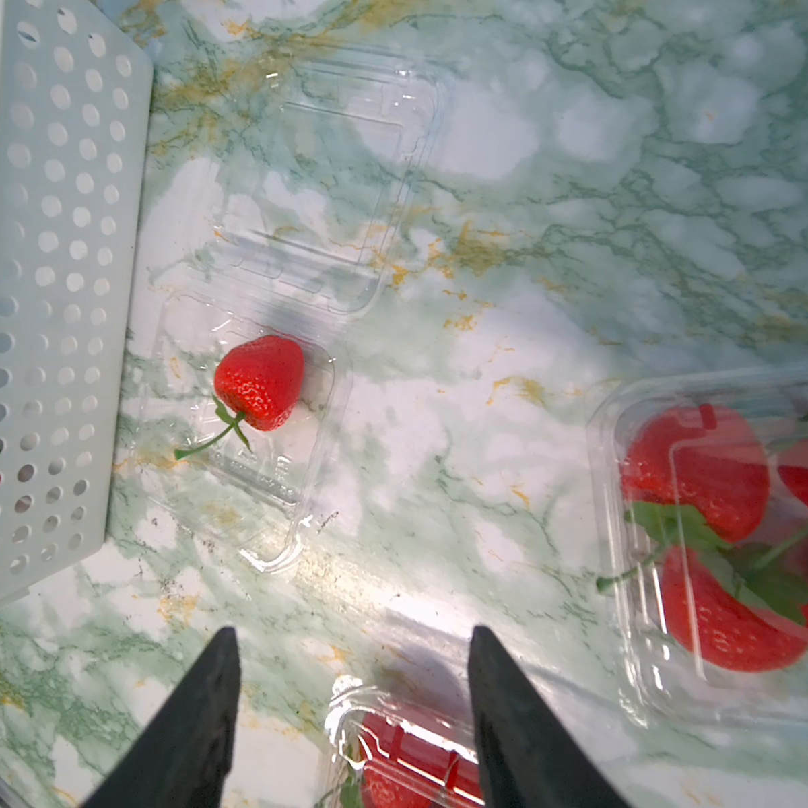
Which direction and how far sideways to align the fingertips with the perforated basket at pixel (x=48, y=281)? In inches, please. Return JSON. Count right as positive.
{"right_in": -5.5}

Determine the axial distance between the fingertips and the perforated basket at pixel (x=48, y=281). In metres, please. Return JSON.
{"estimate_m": 0.148}

